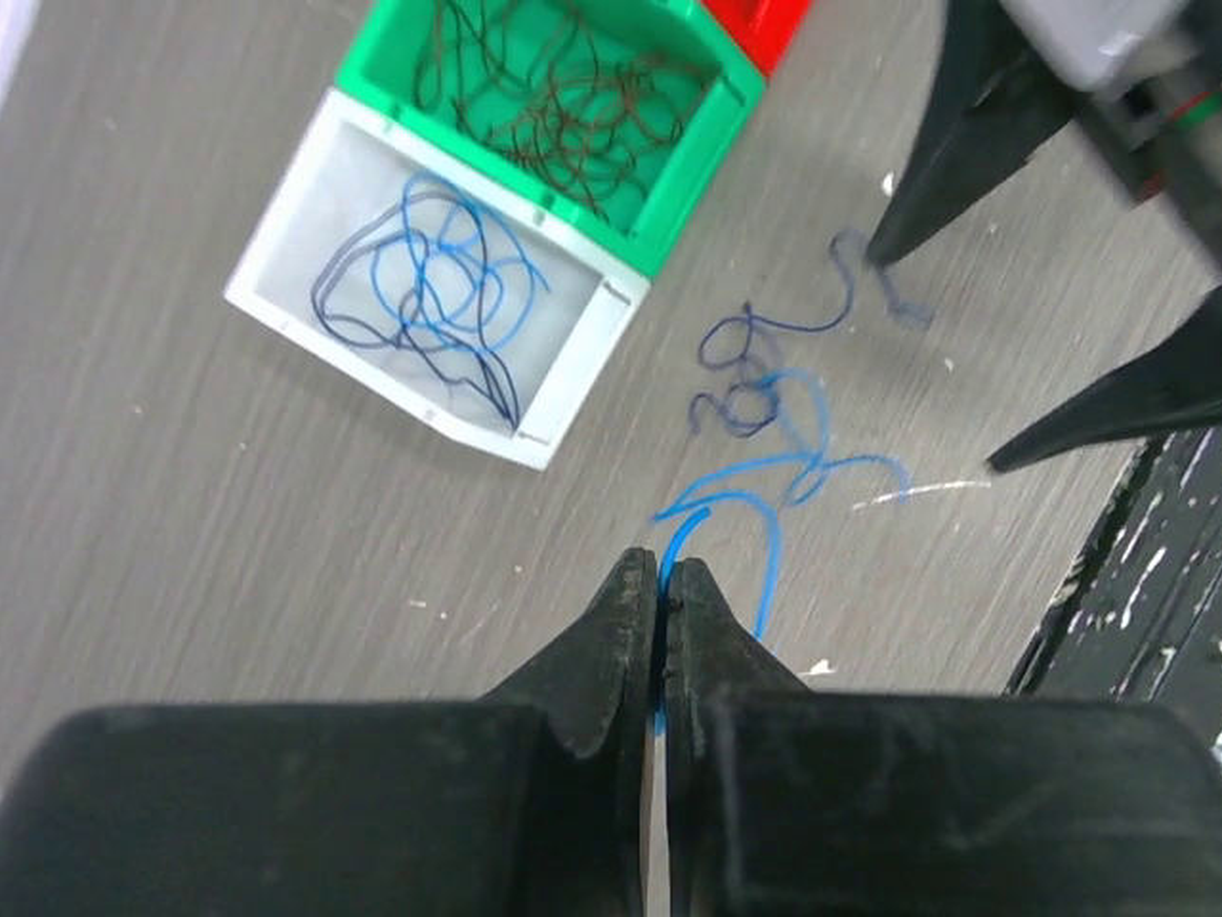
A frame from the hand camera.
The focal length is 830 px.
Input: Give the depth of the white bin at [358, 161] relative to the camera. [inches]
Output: around 16.9 in
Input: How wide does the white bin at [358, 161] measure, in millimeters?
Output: around 119 mm
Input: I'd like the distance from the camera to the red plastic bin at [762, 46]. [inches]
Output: around 16.7 in
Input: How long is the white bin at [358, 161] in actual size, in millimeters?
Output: around 187 mm
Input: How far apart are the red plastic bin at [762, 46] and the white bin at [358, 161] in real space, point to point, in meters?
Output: around 0.219 m
